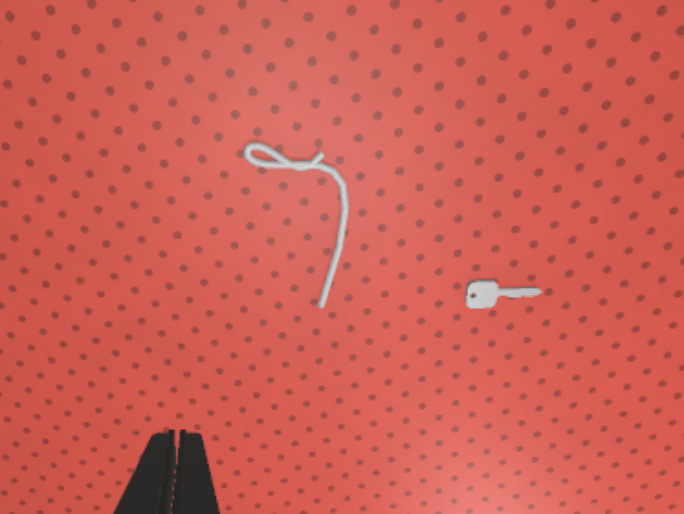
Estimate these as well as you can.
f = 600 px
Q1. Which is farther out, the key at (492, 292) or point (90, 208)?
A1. The key at (492, 292).

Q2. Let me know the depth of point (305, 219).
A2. 388mm.

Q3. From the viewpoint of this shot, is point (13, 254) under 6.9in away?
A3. No.

